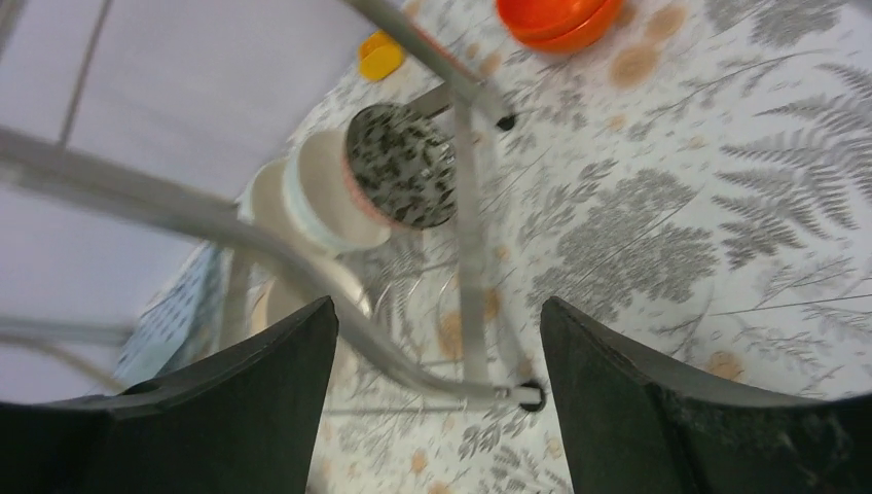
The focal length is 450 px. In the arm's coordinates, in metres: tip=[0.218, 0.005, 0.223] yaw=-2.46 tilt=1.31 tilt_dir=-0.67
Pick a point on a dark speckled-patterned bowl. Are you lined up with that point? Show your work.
Dark speckled-patterned bowl: pixel (398, 146)
Spot straight below the gripper: (637, 363)
Offset right in the image ≈ -0.165 m
Offset up in the image ≈ 0.206 m
Image right, in the arm's axes = (cos(yaw), sin(yaw)) = (cos(-2.46), sin(-2.46)) = (-0.777, -0.630)
Image up, in the arm's axes = (-sin(yaw), cos(yaw)) = (0.630, -0.777)
Move = offset right · image right + offset up · image up = -0.165 · (-0.777, -0.630) + 0.206 · (0.630, -0.777) = (0.258, -0.056) m
Goal = tip + move = (0.218, 0.005) + (0.258, -0.056) = (0.476, -0.051) m
Distance to move = √(0.258² + (-0.056)²) = 0.264 m
Lined up (within 0.02 m)? 0.264 ≥ 0.02, so no
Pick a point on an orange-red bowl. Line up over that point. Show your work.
Orange-red bowl: pixel (543, 25)
Spot straight below the gripper: (637, 363)
Offset right in the image ≈ -0.024 m
Offset up in the image ≈ 0.293 m
Image right, in the arm's axes = (cos(yaw), sin(yaw)) = (cos(-2.46), sin(-2.46)) = (-0.777, -0.630)
Image up, in the arm's axes = (-sin(yaw), cos(yaw)) = (0.630, -0.777)
Move = offset right · image right + offset up · image up = -0.024 · (-0.777, -0.630) + 0.293 · (0.630, -0.777) = (0.203, -0.213) m
Goal = tip + move = (0.218, 0.005) + (0.203, -0.213) = (0.421, -0.208) m
Distance to move = √(0.203² + (-0.213)²) = 0.294 m
Lined up before the move (within 0.02 m)? 0.294 ≥ 0.02, so no
